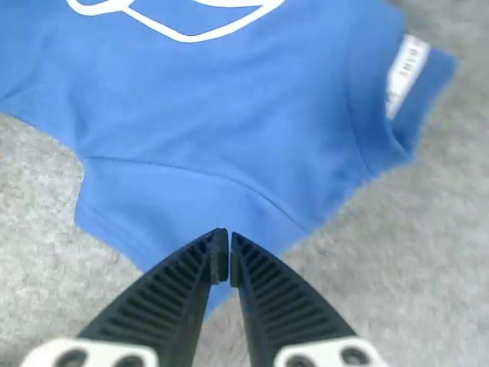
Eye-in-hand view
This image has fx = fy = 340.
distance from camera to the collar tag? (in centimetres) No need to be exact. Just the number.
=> 19
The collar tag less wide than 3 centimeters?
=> Yep
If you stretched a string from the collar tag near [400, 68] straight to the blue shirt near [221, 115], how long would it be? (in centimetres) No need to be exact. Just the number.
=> 10
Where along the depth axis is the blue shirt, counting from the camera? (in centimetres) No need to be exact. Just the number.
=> 20
